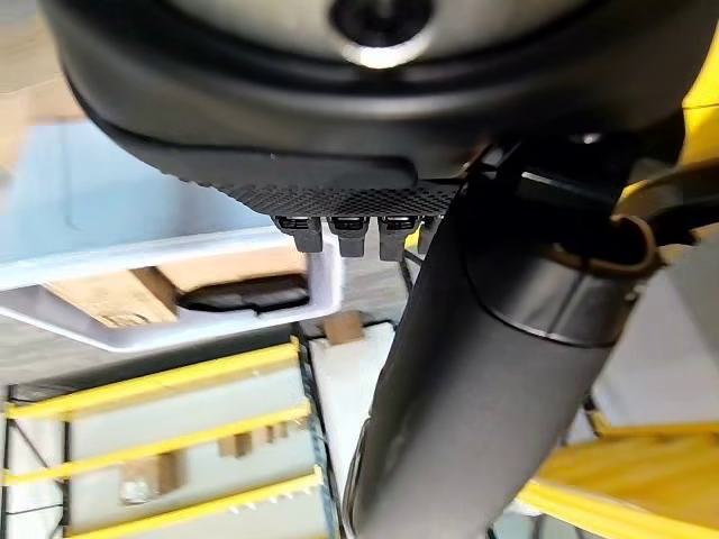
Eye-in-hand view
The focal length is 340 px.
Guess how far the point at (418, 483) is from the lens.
About 7.5cm
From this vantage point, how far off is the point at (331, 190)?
About 7.3cm
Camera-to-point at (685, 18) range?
About 4.1cm
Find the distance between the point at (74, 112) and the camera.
About 52.6cm
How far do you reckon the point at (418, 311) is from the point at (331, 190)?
About 3.2cm
